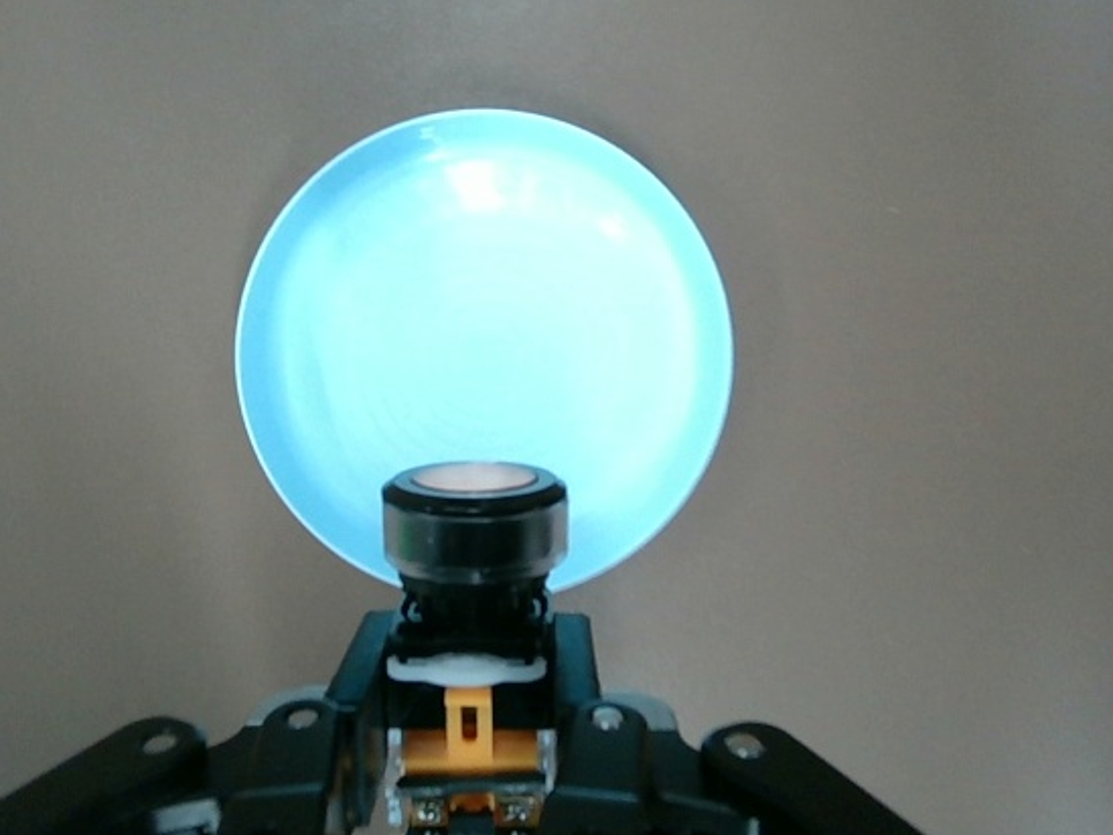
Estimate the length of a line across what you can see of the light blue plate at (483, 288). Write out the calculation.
Physical span: about 18.5 cm
Opposite edges: (237, 338), (732, 357)
Span in pixels = sqrt((732 - 237)^2 + (357 - 338)^2) = 495 px
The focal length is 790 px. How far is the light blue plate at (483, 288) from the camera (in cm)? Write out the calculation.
Distance = focal length * physical span / span in pixels = 790 * 18.5 / 495 = 29.5 cm
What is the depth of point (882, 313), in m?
0.322
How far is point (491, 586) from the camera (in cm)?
13.4
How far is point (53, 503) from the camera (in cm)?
30.7
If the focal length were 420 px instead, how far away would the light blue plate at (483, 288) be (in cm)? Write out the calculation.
Distance = focal length * physical span / span in pixels = 420 * 18.5 / 495 = 15.7 cm
